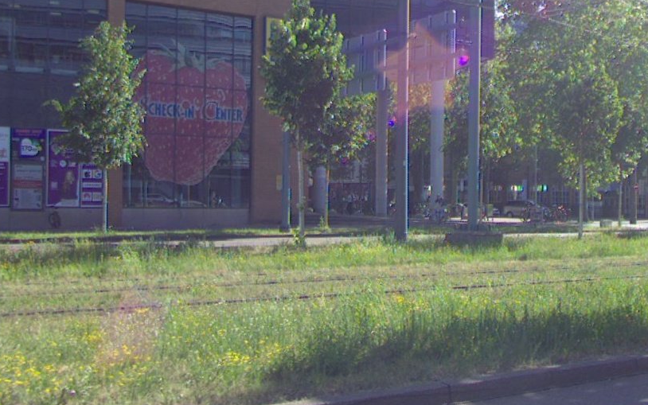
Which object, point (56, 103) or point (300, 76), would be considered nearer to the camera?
point (300, 76)

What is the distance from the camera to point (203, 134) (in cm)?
3923

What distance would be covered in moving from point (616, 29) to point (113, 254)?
4119 cm

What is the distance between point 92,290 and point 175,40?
28.1m

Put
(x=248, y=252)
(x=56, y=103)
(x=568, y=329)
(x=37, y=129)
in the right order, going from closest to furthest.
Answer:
(x=568, y=329), (x=248, y=252), (x=56, y=103), (x=37, y=129)

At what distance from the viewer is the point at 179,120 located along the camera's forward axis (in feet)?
126

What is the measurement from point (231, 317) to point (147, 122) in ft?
100

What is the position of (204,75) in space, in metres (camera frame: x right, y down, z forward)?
(-6.01, -6.13, 39.24)

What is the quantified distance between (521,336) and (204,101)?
33838 millimetres

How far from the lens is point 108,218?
36.6 m

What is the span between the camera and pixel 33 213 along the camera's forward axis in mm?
35355

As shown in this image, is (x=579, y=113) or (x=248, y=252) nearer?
(x=248, y=252)

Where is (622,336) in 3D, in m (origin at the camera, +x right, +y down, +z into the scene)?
(2.74, 1.18, 7.27)

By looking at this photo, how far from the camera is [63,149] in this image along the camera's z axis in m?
35.8

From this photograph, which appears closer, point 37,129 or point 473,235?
point 473,235

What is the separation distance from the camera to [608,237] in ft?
77.8

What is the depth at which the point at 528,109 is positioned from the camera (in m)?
53.9

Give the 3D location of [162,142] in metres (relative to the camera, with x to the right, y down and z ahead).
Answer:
(-7.92, -2.80, 38.13)

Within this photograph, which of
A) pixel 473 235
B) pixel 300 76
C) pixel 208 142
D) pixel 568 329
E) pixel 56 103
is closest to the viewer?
pixel 568 329

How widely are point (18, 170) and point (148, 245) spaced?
19.2 meters

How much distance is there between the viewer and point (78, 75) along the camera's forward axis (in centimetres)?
2971

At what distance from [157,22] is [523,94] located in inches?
985

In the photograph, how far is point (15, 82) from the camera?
34.9m
